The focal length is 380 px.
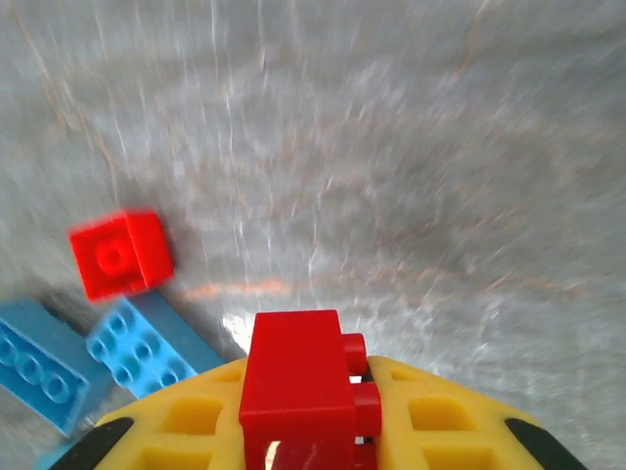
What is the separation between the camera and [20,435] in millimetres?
211

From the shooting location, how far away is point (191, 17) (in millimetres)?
163

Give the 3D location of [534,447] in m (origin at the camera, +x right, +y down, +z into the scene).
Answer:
(0.032, 0.031, 0.055)

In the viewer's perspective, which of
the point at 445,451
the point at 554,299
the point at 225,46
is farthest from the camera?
the point at 225,46

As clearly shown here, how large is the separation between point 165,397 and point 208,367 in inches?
3.99

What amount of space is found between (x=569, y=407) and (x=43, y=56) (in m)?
0.28

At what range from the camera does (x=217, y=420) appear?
6.3cm

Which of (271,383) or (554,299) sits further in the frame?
(554,299)

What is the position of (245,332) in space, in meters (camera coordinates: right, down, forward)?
(-0.032, 0.045, 0.172)

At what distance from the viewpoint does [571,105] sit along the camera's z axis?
13.3cm

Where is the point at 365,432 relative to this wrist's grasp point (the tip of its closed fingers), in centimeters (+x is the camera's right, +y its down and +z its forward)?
(0.8, 0.1, -2.6)

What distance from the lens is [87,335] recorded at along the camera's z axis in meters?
0.19

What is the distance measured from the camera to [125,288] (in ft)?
0.52

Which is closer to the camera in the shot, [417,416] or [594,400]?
[417,416]

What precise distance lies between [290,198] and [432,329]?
0.08 meters

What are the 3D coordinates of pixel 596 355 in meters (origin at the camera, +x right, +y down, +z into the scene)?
(0.102, 0.045, 0.139)

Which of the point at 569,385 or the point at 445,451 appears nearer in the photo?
the point at 445,451

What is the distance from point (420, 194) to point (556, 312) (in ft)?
0.22

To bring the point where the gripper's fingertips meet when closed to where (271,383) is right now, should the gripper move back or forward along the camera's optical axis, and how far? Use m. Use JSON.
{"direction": "back", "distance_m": 0.024}

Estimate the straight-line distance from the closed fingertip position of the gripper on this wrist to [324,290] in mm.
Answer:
68

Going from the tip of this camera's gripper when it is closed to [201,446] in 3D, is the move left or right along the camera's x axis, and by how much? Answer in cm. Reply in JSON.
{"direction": "left", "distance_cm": 1.8}

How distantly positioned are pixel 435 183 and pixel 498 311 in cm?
5.4

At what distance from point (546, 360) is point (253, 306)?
0.12 metres

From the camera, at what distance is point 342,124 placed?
0.500ft

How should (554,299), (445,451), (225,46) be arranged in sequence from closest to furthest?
(445,451)
(554,299)
(225,46)

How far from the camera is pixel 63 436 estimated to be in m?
0.20

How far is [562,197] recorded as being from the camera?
136 mm
